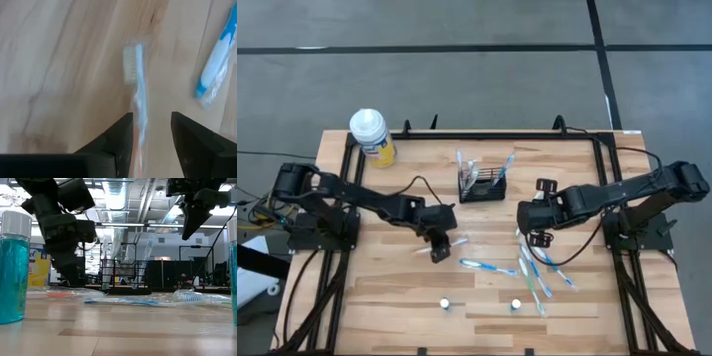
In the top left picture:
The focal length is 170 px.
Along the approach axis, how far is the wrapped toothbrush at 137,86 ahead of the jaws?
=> approx. 4 cm
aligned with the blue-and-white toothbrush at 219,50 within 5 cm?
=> no
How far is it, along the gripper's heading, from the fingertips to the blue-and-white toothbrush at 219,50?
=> approx. 6 cm
